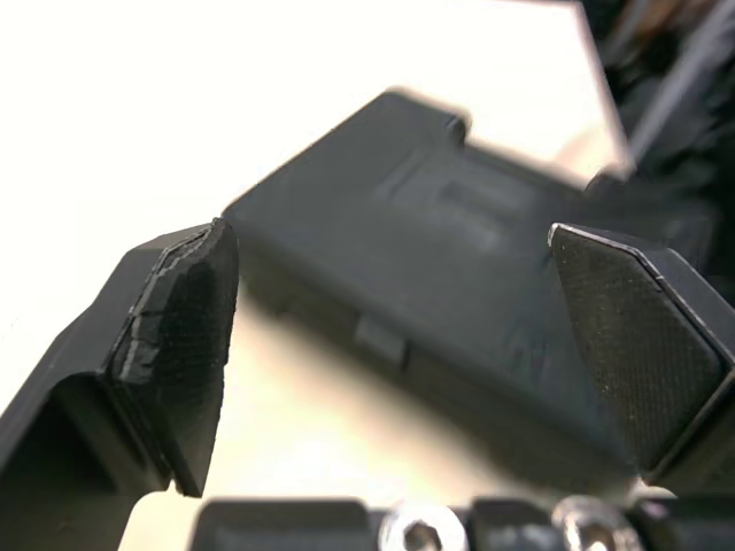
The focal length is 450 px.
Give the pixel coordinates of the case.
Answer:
[458,287]

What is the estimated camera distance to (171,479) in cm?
6.8

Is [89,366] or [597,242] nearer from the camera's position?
[89,366]

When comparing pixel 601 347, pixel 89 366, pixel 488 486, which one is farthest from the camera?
pixel 488 486

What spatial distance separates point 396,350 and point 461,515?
0.460 ft

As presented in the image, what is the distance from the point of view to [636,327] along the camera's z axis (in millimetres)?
70

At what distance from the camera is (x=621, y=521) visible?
5.6cm

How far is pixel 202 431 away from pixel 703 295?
0.256 feet

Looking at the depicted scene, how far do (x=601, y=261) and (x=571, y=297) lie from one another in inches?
0.52

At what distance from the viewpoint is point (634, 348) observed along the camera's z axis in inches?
2.79

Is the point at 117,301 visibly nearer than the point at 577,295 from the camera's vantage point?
Yes

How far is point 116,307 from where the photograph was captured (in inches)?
2.40

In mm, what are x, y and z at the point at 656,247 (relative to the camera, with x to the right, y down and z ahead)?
(47, -5, 73)

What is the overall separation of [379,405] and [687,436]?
0.166m

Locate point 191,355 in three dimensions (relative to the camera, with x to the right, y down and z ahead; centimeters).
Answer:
(-2.7, 1.2, 6.8)

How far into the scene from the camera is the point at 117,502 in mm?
62

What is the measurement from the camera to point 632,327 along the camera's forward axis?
7.1 cm

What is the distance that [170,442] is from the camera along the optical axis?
0.205 ft
